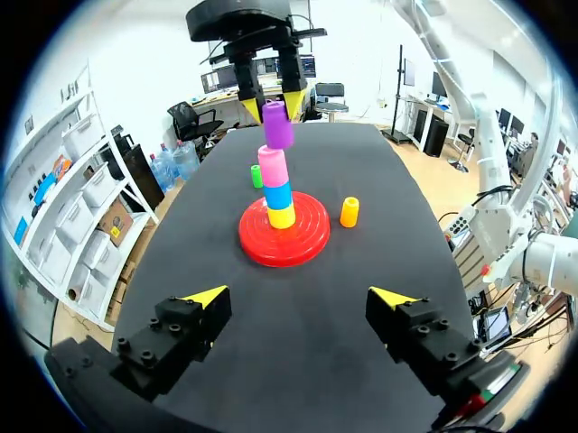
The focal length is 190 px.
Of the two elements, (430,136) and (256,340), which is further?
(430,136)

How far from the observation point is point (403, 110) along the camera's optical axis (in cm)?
213.2

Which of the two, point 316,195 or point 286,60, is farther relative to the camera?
point 316,195

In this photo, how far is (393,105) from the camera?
2.33m

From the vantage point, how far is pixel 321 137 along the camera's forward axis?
2.131 feet

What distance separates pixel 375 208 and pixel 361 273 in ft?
0.53

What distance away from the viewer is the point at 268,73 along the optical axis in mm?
2263

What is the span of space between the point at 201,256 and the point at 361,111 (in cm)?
301.0

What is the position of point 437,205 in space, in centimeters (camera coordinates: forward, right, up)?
(130.6, 119.3, 13.0)

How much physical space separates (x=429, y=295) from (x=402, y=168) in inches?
15.34

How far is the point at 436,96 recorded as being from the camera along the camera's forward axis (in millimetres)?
1765

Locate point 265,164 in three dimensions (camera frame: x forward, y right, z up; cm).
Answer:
(25.2, -4.5, 7.7)

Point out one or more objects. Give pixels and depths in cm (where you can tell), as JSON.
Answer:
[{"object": "pink cylinder", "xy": [272, 166], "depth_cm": 25.2}, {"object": "orange cylinder", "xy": [349, 212], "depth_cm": 33.3}, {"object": "green cylinder", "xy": [257, 176]}, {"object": "purple cylinder", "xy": [277, 124], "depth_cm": 19.7}]

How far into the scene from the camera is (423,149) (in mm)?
1919

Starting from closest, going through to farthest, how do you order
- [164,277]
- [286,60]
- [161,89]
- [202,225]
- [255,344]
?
[286,60] → [255,344] → [164,277] → [202,225] → [161,89]

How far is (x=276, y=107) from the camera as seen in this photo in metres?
0.18

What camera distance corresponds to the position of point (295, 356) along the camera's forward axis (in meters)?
0.21

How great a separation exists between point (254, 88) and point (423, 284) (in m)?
0.38
